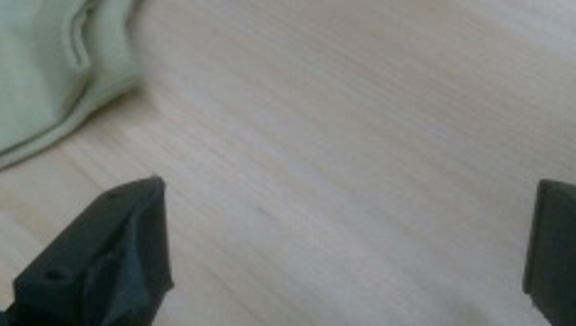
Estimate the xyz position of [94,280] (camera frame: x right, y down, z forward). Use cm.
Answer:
(-2.4, 1.5, 6.7)

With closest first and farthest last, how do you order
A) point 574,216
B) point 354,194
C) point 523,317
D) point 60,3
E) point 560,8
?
point 574,216, point 523,317, point 354,194, point 560,8, point 60,3

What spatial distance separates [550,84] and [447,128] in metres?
0.034

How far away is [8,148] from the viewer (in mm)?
163

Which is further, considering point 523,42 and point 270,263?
point 523,42

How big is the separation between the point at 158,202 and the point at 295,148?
65 mm

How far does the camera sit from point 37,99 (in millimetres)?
172

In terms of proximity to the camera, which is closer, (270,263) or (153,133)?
(270,263)

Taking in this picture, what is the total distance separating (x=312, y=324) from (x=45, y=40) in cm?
12.9

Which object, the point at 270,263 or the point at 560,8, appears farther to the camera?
the point at 560,8

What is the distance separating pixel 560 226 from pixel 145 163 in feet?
0.358

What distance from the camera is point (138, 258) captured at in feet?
0.271

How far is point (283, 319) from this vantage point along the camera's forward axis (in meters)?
0.126

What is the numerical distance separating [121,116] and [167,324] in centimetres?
6.7

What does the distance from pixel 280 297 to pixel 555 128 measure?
0.287 feet

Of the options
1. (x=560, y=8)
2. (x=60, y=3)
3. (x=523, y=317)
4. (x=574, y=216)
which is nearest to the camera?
(x=574, y=216)

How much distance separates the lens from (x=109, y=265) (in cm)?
7.2

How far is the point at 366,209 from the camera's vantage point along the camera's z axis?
0.139 metres

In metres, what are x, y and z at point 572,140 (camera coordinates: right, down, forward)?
(0.077, -0.006, 0.142)

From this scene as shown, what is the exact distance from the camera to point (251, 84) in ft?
0.539

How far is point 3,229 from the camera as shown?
148 mm

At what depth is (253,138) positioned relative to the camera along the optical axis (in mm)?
154

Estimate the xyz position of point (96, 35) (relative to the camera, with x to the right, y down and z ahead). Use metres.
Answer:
(-0.063, -0.042, 0.179)
